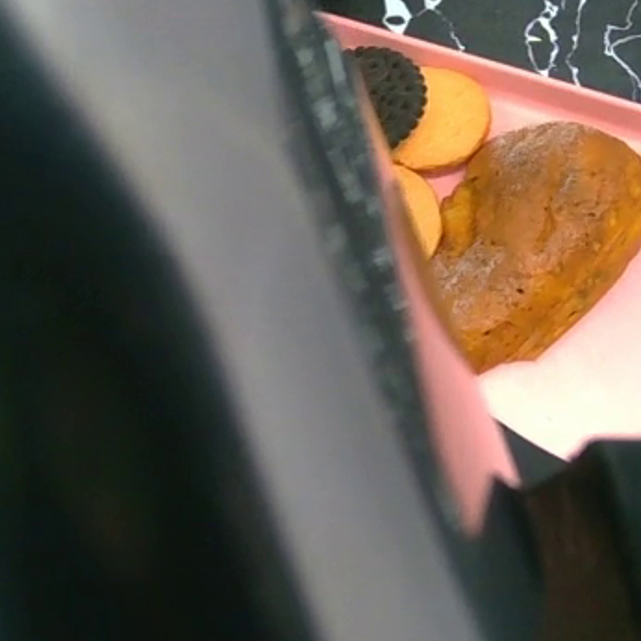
Do you know how wide the brown pastry at x=549, y=212 is? Answer in a sentence.
Answer: The breadth of the brown pastry at x=549, y=212 is about 78 millimeters.
In three-dimensional space, how far apart are the biscuit at x=445, y=138 and the brown pastry at x=549, y=212? Answer in a sentence.
Answer: A straight line from the biscuit at x=445, y=138 to the brown pastry at x=549, y=212 would be 48 millimeters long.
Quick one: depth of the brown pastry at x=549, y=212? Answer in a sentence.
Answer: The scene depth at the brown pastry at x=549, y=212 is 252 millimeters.
